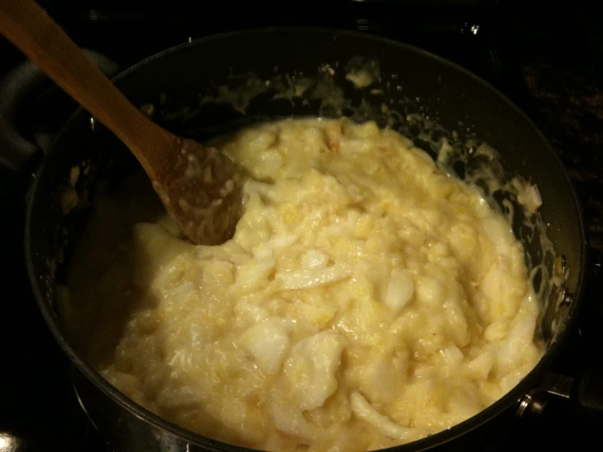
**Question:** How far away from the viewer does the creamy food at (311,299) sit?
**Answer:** 460 millimetres from the camera.

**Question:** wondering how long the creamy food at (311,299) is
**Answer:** I'd guess 235 millimetres.

